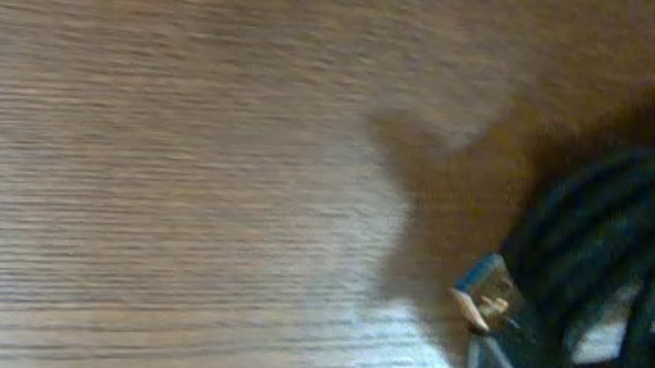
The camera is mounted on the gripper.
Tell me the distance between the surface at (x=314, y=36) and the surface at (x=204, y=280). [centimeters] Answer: 6.9 cm
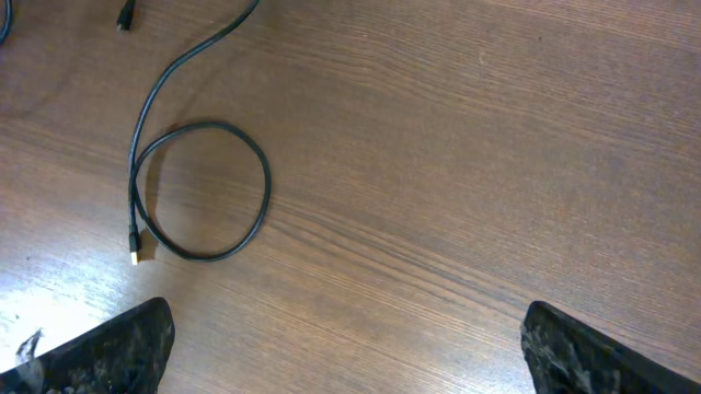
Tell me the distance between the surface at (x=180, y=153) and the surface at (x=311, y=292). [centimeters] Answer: 19.7 cm
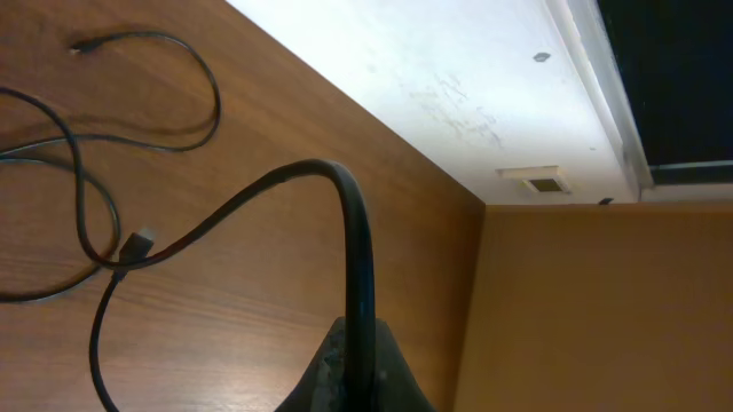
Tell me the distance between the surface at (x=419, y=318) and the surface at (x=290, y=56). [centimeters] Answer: 60.9 cm
